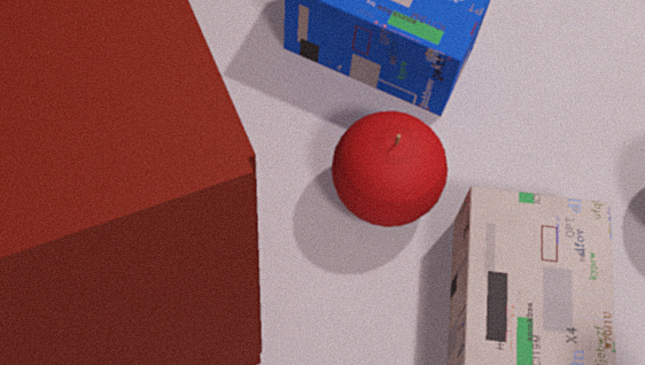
**Question:** Distance from camera: which is greater, the box @ column 531, row 331 or the spot at pixel column 382, row 76?
**Answer:** The spot at pixel column 382, row 76.

**Question:** Compared with the spot at pixel column 588, row 270, is the spot at pixel column 449, row 164 closer to the camera?
**Answer:** Nope.

**Question:** From where this photo was taken, how far away is the spot at pixel column 599, row 204? Measure in millimetres.
**Answer:** 576 mm.

**Question:** Tell me the distance from the camera to the spot at pixel column 491, row 201. Measure in millimetres.
**Answer:** 572 mm.

